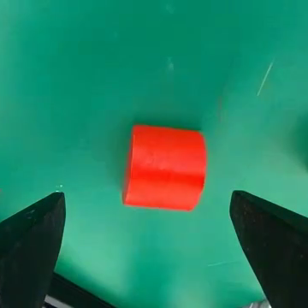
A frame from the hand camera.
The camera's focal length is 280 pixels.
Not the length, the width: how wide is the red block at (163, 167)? 0.029 m or so.
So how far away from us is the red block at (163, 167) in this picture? It's roughly 0.103 m from the lens.
